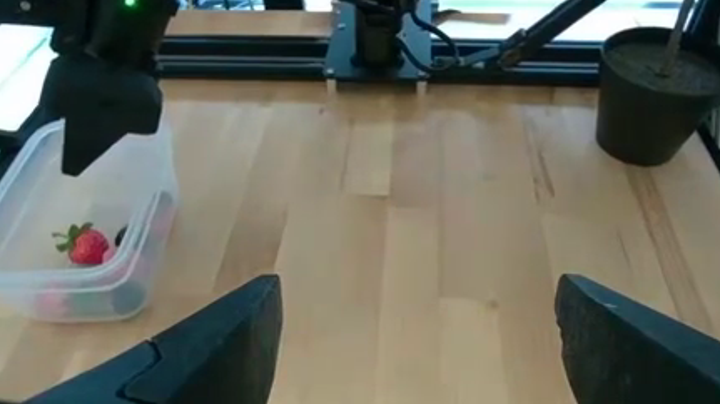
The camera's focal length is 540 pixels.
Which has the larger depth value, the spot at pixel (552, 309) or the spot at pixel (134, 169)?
the spot at pixel (134, 169)
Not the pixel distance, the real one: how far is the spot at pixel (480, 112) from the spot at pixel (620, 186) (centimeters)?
17.0 cm
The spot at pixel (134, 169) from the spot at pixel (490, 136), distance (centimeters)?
35.7 cm
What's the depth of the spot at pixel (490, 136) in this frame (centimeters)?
57.7 cm
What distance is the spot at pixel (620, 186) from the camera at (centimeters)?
51.9 cm
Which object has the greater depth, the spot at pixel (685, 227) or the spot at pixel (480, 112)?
the spot at pixel (480, 112)
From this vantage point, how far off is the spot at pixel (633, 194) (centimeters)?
50.9 cm
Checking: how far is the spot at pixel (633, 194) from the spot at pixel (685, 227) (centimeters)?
5.4 cm
